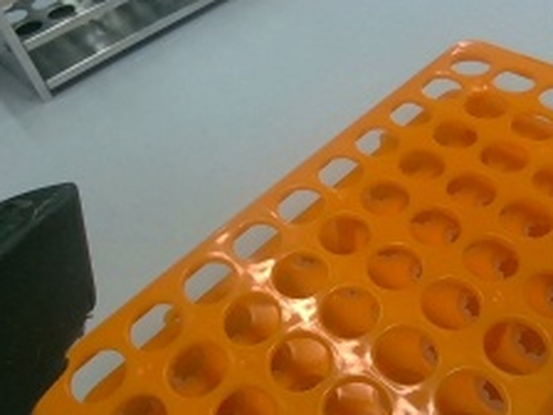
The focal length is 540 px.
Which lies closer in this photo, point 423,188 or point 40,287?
point 40,287

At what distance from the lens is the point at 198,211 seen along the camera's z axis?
28.0 centimetres

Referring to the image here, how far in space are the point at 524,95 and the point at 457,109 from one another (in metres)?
0.030

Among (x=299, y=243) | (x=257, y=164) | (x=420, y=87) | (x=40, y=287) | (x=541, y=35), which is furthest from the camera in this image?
(x=541, y=35)

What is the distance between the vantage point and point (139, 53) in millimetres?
393

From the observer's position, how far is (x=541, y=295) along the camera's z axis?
16.3 cm

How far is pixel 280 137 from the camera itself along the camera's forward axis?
1.010ft

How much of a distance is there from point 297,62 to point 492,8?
0.142 meters

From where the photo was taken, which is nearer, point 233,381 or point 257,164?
point 233,381

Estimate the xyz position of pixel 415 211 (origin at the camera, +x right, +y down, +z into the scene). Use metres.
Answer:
(0.050, 0.001, 0.191)

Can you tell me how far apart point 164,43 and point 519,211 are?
0.976 ft

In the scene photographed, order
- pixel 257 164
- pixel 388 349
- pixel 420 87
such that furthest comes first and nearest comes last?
1. pixel 257 164
2. pixel 420 87
3. pixel 388 349

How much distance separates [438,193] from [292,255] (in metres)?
0.058

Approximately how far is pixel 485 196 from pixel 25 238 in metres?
0.165

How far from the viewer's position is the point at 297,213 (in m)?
0.211

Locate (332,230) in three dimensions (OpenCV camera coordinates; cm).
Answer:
(2.0, 0.8, 19.4)

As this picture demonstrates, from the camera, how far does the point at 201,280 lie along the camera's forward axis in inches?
7.75

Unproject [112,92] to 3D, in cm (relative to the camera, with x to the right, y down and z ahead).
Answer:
(-10.9, -7.7, 36.5)

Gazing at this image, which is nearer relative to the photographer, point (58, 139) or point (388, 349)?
point (388, 349)

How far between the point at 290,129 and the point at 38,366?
0.247 metres

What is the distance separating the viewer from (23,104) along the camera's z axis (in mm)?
373

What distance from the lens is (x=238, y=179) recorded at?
0.291m

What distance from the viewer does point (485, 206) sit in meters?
0.191
